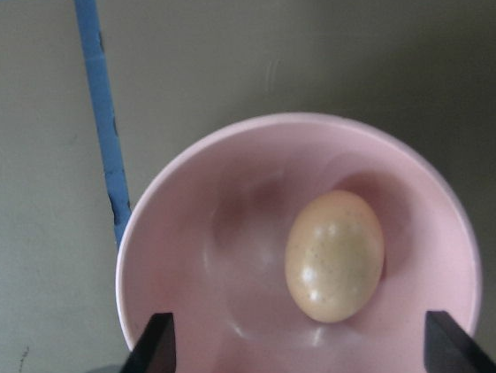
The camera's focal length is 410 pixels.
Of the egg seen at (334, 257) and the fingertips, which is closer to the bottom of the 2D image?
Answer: the fingertips
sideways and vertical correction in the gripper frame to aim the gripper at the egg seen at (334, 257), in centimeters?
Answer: 1.6 centimeters to the right; 2.2 centimeters up
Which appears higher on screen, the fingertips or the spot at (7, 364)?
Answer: the fingertips
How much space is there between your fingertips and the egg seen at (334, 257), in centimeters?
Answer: ~3.0 centimeters
